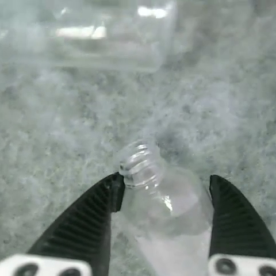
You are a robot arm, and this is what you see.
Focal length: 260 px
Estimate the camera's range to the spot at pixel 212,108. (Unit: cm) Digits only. 12.3
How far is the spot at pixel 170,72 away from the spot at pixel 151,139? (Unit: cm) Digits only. 3.3
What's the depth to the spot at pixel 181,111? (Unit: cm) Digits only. 12.3
